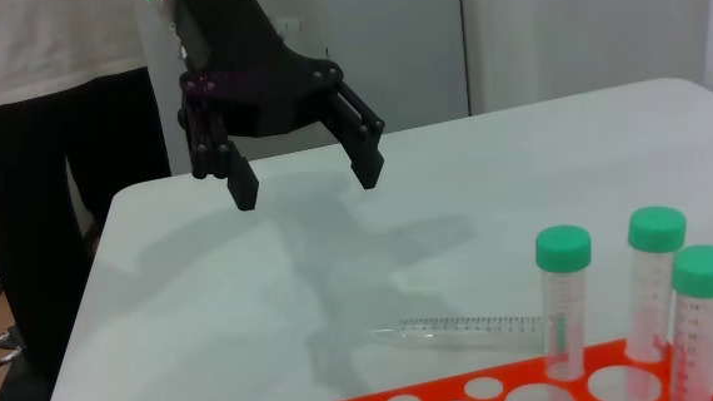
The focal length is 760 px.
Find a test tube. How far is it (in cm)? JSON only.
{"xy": [566, 244], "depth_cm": 29.3}
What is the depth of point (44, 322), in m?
1.346
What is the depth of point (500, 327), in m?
0.479
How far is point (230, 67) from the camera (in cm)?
41.0
